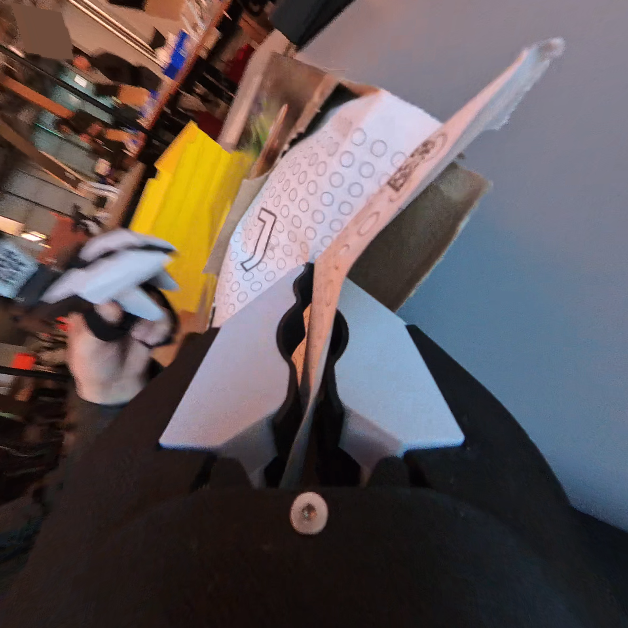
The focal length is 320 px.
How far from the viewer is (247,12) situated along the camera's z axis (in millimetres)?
2777

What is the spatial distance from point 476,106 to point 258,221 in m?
0.110

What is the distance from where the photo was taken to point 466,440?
6.7cm

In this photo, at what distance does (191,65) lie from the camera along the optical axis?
237.1cm

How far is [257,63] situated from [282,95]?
0.690 m

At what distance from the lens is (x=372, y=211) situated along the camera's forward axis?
97mm

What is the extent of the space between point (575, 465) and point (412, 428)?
0.109 metres

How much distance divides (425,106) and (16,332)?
632.1 centimetres

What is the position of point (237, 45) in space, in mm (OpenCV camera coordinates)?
(-941, -3300, 3653)

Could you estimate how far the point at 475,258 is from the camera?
183 millimetres

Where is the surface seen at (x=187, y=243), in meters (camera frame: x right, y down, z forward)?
(-0.192, -0.109, 0.474)

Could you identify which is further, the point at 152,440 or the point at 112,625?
the point at 152,440

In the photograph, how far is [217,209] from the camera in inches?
19.80

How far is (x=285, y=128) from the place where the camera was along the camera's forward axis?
16.4 centimetres

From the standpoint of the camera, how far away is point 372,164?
12.0cm

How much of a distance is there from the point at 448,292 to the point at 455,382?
12.4 cm

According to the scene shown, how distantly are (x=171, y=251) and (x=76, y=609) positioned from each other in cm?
19.0

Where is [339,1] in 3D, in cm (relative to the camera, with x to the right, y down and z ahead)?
(3.8, -47.2, 44.4)

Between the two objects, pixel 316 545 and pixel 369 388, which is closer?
pixel 316 545

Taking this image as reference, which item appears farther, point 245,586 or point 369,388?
point 369,388

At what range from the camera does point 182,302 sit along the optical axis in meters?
0.476
